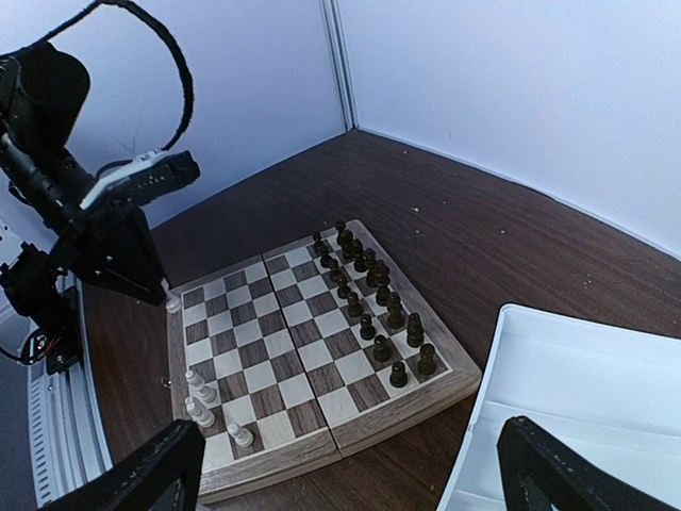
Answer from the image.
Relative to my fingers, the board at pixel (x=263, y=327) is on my left.
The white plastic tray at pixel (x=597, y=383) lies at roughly 27.7 centimeters from the camera.
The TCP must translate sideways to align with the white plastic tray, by 24.3 centimeters to the right.
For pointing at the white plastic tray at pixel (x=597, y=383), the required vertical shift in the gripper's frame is down.
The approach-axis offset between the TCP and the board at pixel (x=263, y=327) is 25.4 centimeters.
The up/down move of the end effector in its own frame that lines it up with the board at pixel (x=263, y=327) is 14.0 centimeters down.
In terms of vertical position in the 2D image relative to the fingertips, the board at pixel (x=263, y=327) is further up.
